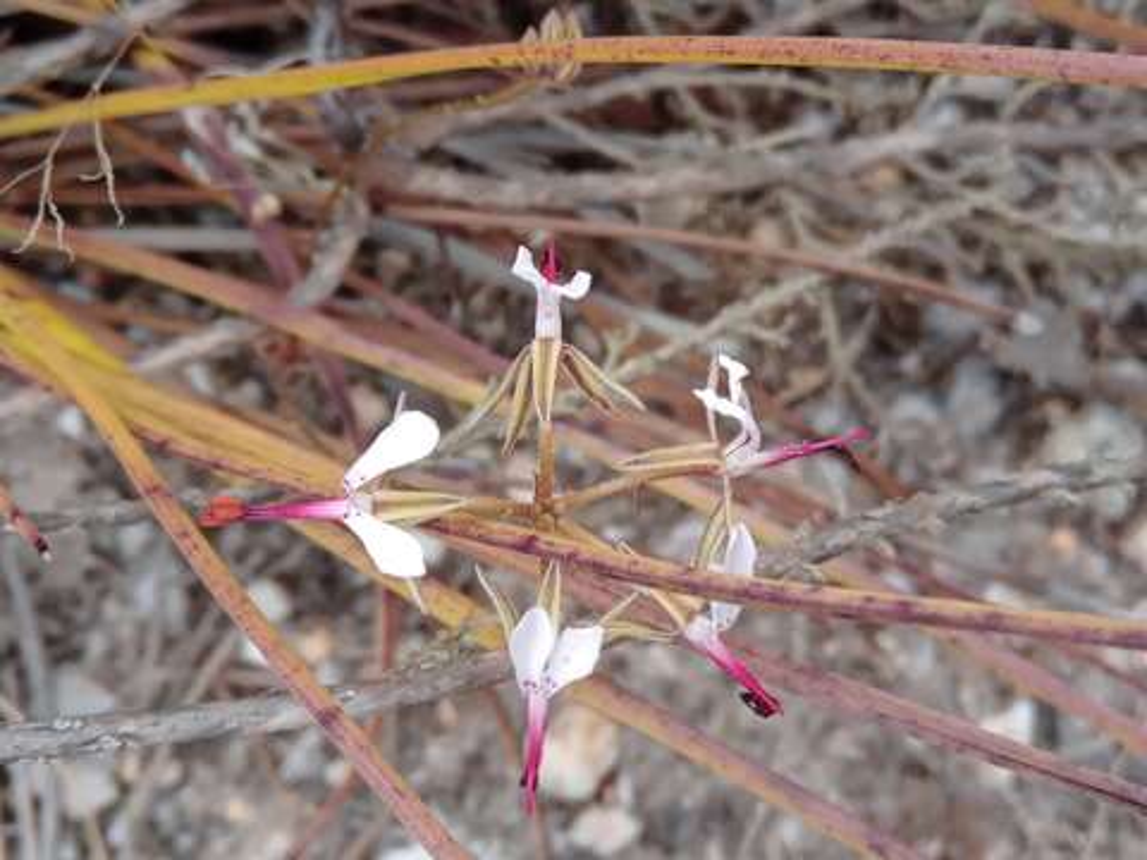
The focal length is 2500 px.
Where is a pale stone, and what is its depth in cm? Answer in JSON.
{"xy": [577, 753], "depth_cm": 31.7}
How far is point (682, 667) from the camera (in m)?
0.321
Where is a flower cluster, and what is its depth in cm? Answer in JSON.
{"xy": [541, 622], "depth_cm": 19.6}
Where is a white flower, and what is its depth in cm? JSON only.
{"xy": [543, 662], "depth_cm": 19.7}
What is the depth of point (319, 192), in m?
0.308
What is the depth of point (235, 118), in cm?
30.8
